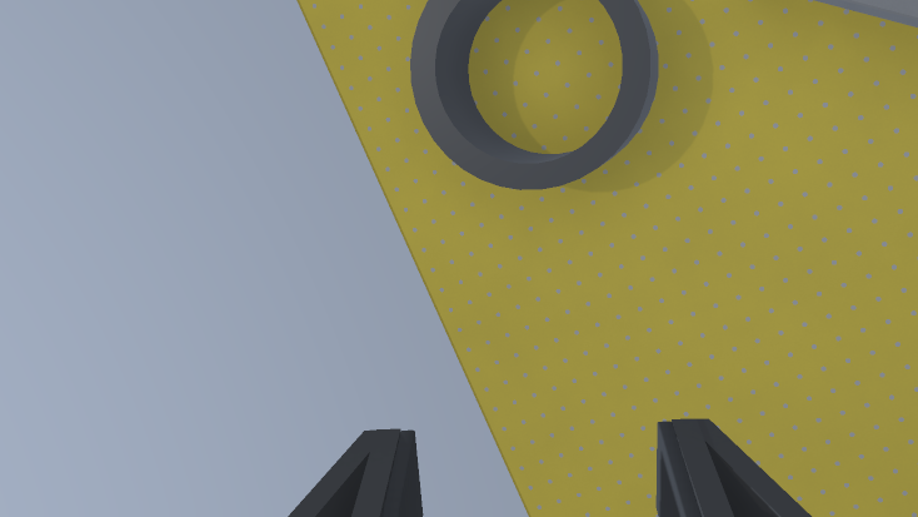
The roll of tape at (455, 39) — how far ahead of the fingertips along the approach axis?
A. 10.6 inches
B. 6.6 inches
A.
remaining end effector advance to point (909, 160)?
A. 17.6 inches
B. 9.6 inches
B.
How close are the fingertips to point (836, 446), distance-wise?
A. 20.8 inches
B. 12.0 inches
B.
